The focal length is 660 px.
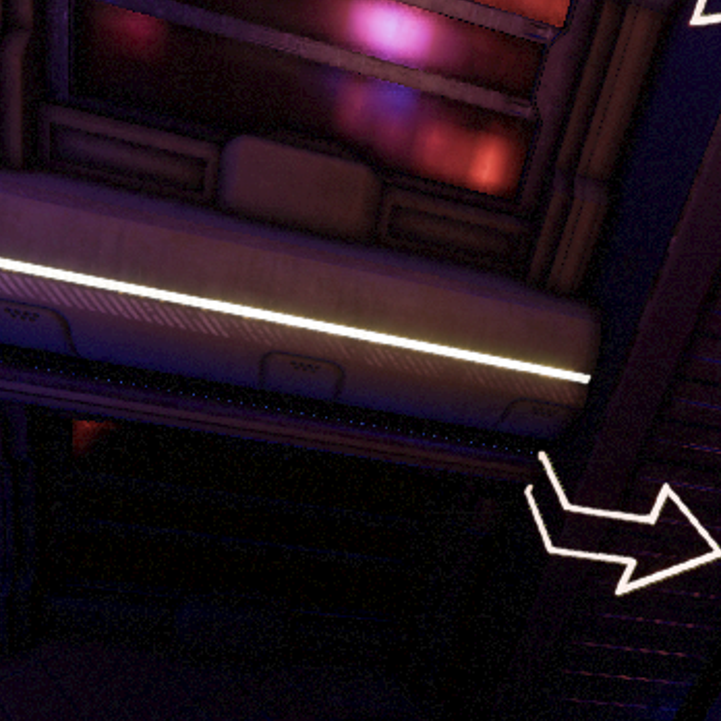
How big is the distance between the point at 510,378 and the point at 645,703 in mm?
3774

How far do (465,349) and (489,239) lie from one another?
1209 millimetres

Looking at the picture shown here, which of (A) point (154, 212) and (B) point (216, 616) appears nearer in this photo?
(A) point (154, 212)

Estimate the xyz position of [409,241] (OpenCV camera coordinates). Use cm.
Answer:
(44, -97, 558)

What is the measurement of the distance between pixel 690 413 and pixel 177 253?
12.9ft

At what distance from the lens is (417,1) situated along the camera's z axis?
5.10 m

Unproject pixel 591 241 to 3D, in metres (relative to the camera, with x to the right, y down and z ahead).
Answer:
(1.87, -0.95, 5.19)

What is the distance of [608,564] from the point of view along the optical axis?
5371 mm

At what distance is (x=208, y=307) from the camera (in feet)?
15.9

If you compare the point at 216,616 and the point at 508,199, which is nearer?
the point at 508,199

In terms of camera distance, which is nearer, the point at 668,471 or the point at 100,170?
the point at 668,471

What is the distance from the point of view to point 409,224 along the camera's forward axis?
555cm

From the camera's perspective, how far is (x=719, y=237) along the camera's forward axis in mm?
4114

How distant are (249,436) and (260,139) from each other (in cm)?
230

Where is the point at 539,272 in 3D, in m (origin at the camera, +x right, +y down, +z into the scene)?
(1.51, -0.72, 5.40)

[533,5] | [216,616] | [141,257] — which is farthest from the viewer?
[216,616]

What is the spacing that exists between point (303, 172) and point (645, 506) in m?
3.81

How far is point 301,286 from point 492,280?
1515 millimetres

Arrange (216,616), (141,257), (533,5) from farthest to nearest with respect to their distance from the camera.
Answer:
(216,616), (533,5), (141,257)

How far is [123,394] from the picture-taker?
544cm

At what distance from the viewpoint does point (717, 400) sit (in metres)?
4.79

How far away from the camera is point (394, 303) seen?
4833 millimetres

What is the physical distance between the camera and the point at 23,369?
5438 mm
